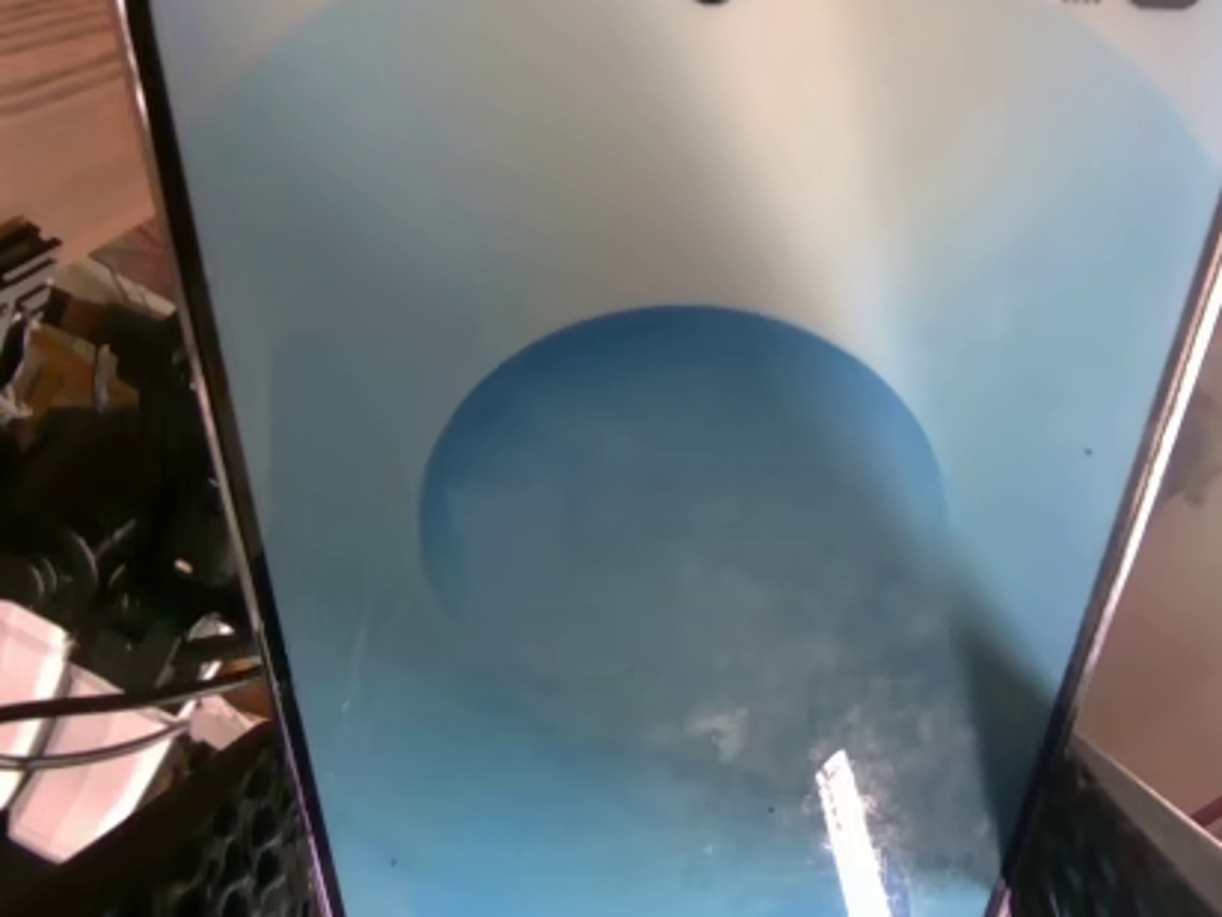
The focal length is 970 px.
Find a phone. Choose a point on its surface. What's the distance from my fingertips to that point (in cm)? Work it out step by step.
Where the fingertips would meet: at (657, 770), depth ≈ 9.5 cm
Phone: at (707, 200), depth ≈ 6.5 cm
Ahead = object depth − fingertip depth = 6.5 − 9.5 = -3.0 cm
Right of the fingertips ≈ 0.4 cm
Down from the fingertips ≈ -4.9 cm
Distance = √(ahead² + right² + down²) = √((-3.0)² + 0.4² + (-4.9)²) = 5.8 cm
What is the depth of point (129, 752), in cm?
48.1
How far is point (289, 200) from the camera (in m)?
0.065
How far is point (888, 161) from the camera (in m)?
0.064
